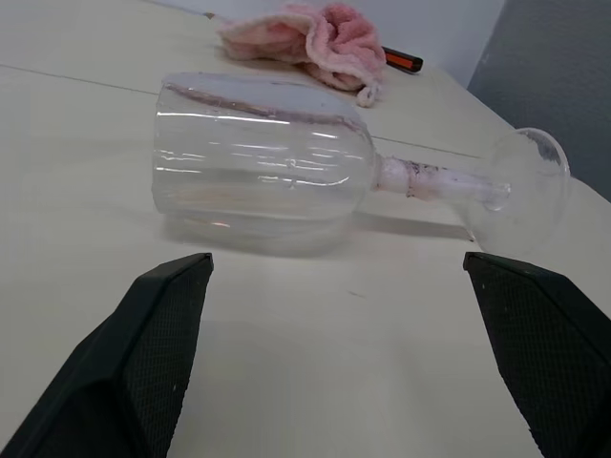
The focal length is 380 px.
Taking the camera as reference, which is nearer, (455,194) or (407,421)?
(407,421)

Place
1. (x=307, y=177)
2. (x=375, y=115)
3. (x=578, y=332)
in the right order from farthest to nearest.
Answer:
(x=375, y=115) → (x=307, y=177) → (x=578, y=332)

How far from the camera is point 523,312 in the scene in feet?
0.252

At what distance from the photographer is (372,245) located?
20.6 cm

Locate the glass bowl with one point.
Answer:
(263, 158)

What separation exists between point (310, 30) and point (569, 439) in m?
0.412

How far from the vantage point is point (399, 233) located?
22.1cm

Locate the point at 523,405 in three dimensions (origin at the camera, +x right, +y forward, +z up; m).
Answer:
(0.046, 0.076, -0.036)

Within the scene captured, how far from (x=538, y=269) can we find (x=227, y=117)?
130mm

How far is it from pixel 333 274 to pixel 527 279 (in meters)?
0.110

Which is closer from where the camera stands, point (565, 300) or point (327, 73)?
point (565, 300)

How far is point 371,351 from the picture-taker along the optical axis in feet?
0.482

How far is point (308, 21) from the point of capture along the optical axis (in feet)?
1.280

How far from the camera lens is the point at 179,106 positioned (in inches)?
6.29

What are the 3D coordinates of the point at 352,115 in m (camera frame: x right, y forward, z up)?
(0.025, 0.179, 0.054)

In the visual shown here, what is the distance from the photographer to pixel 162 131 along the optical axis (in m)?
0.156

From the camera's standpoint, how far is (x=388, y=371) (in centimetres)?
14.0

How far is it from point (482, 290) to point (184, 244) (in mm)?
128
